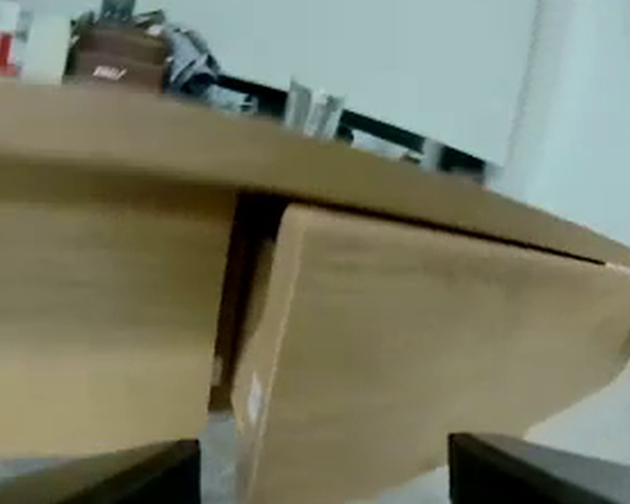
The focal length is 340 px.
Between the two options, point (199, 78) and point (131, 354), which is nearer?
point (131, 354)

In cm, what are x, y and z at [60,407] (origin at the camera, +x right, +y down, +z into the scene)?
(-8.7, 5.3, 9.5)

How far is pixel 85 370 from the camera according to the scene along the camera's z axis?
0.312ft

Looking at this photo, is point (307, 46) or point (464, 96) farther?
point (464, 96)

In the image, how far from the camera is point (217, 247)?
4.08 inches

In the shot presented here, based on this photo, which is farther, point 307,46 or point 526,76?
point 526,76

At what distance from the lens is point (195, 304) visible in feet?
0.35

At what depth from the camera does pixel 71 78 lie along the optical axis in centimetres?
25.0

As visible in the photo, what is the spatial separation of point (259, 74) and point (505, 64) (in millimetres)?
928

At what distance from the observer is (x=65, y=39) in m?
0.49

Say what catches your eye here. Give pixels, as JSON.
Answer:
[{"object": "bottle", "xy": [3, 17]}]

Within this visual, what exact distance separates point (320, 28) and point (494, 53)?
679 millimetres

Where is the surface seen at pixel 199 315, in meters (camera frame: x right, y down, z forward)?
(-0.038, 0.021, 0.108)

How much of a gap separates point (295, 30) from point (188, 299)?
0.98 metres

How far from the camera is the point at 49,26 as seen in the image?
18.39 inches

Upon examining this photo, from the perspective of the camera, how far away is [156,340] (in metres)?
0.10

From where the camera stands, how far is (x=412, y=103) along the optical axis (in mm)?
1050

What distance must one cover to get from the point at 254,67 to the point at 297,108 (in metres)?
0.57
